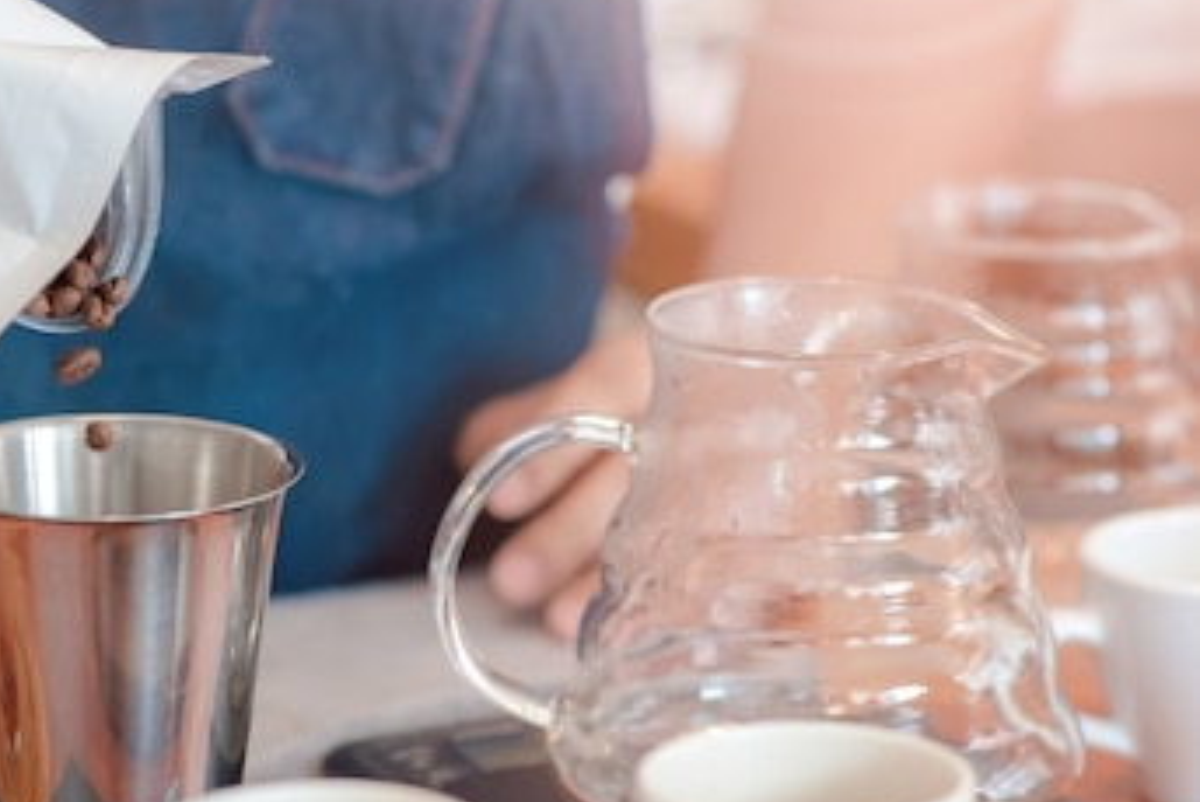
width across the glass carafe seen at (x=802, y=541): 134 millimetres
the stainless steel cup seen at (x=103, y=635) range from camera: 1043 millimetres
3D dist the stainless steel cup seen at (x=103, y=635) to the glass carafe seen at (x=802, y=541): 173 millimetres
the glass carafe seen at (x=802, y=541) depth value: 1102 millimetres
